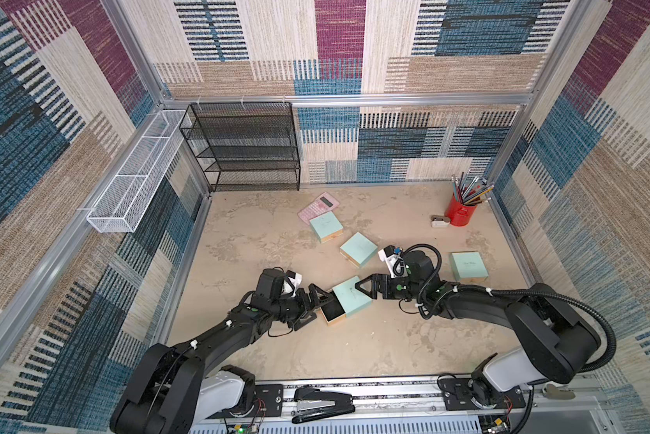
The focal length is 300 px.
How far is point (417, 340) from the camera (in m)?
0.85
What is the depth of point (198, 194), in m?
1.22
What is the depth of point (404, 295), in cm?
77.2
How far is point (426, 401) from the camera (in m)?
0.75
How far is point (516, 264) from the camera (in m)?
1.00
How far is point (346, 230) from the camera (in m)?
1.09
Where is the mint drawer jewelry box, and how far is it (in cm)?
(469, 264), 95.9 cm
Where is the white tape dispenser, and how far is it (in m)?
(440, 221), 1.086 m
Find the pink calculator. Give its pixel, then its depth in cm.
(325, 203), 114.7 cm
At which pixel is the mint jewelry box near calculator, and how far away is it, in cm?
(326, 227), 105.4 cm
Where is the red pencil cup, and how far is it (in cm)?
(458, 214), 104.1 cm
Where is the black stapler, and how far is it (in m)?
(310, 405), 0.736 m
